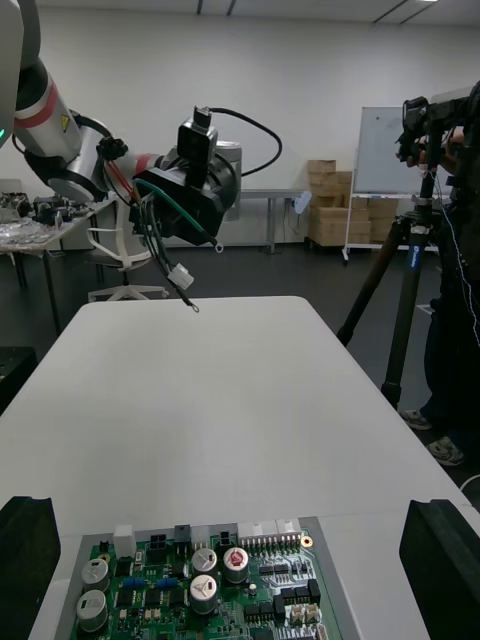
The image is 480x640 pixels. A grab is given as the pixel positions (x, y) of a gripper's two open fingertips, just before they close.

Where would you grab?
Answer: [[118, 574], [133, 522]]

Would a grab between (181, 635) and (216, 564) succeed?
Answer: No

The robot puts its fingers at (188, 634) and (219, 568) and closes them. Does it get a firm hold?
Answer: No

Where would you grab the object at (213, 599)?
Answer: [[163, 587], [246, 614]]

